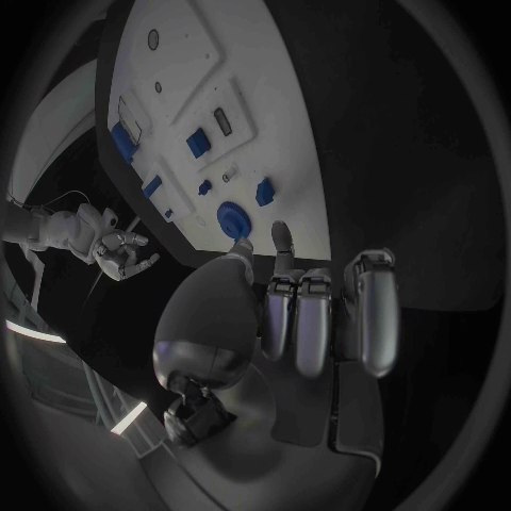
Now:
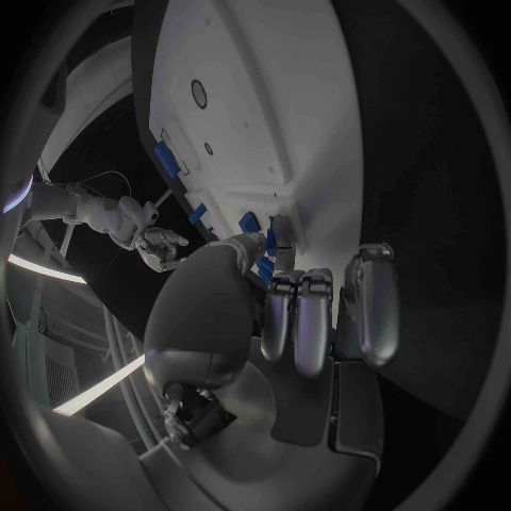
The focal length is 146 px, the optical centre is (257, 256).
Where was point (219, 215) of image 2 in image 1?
[174, 181]
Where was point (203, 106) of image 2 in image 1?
[155, 47]
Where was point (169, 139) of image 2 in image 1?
[125, 105]
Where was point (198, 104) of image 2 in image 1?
[151, 48]
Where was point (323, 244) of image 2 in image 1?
[270, 108]
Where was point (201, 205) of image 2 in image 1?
[156, 178]
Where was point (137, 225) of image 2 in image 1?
[95, 230]
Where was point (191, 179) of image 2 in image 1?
[145, 159]
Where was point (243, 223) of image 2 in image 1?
[190, 137]
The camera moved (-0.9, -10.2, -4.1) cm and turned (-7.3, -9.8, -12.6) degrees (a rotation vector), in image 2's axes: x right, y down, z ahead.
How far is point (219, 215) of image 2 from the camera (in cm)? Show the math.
In image 1: (174, 181)
Lens distortion: too large to triangulate
Depth by eye ~ 27.0 cm
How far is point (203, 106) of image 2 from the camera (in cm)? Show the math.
In image 1: (155, 47)
Lens distortion: too large to triangulate
Depth by eye ~ 9.6 cm
